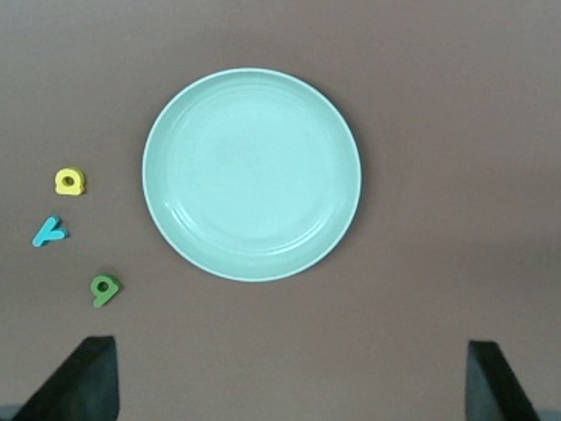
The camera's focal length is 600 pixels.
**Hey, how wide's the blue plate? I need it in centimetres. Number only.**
19.7

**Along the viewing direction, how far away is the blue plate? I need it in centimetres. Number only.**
55.4

